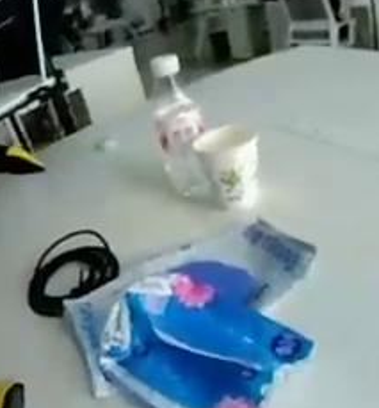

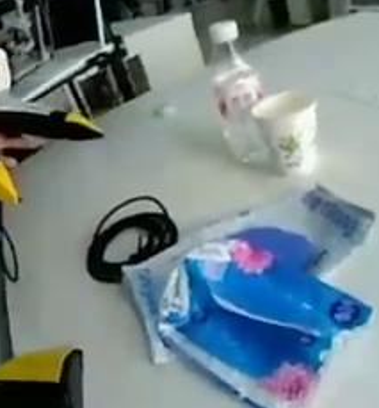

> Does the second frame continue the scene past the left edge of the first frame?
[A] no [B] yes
B
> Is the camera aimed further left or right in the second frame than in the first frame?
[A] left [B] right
A
